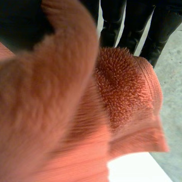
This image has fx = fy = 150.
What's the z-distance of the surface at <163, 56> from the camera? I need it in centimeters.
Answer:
57.9 centimeters
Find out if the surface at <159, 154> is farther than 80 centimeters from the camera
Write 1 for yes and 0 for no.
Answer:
0
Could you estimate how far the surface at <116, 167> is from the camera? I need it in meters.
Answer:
0.422 meters
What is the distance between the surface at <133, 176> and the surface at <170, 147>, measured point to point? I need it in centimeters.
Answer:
23.2 centimeters
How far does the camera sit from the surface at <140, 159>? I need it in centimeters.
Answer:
54.1 centimeters
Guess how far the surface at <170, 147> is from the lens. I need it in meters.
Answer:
0.582 meters
